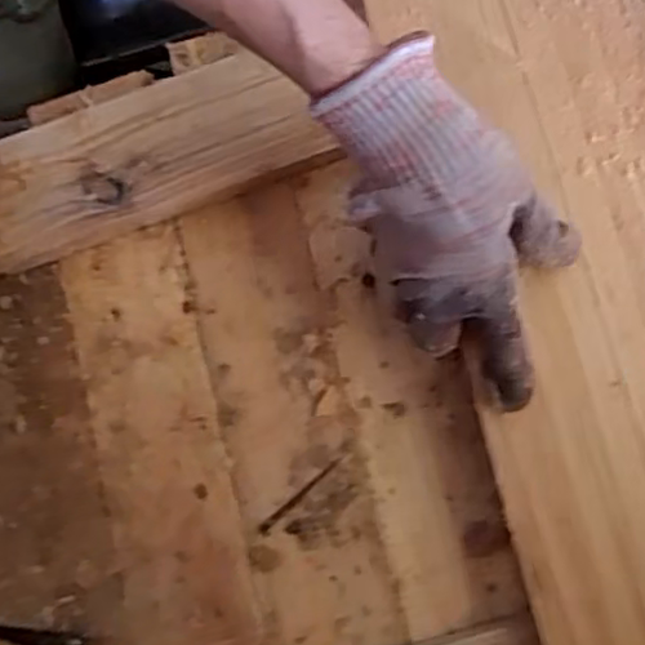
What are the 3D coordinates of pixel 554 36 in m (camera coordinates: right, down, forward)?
(0.122, -0.152, 0.385)

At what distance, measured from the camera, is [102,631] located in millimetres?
471

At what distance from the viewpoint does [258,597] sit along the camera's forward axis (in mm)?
448

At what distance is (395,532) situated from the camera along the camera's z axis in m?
0.43

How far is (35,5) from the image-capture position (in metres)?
0.81

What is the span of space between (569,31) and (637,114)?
0.06 metres

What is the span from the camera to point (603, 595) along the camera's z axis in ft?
1.17

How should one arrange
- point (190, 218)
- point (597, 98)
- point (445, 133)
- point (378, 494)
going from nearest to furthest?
point (445, 133)
point (597, 98)
point (378, 494)
point (190, 218)

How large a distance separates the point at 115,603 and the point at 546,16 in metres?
0.40

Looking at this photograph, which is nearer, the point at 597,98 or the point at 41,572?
the point at 597,98

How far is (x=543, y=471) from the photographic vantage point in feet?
1.21

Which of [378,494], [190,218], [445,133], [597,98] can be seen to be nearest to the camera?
[445,133]

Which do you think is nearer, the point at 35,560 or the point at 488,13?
the point at 488,13

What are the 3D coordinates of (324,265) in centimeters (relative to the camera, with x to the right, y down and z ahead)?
(0.4, -3.4, 45.2)

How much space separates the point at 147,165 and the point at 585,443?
0.29m

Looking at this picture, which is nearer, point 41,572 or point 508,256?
point 508,256

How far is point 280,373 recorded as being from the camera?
0.45 metres

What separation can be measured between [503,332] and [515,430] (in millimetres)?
53

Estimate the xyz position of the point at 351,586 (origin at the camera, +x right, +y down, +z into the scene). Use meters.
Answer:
(0.020, 0.140, 0.434)

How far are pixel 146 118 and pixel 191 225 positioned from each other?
2.59 inches

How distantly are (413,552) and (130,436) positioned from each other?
0.17 metres

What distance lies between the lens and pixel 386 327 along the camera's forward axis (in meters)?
0.44

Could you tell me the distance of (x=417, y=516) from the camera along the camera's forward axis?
42.5 centimetres
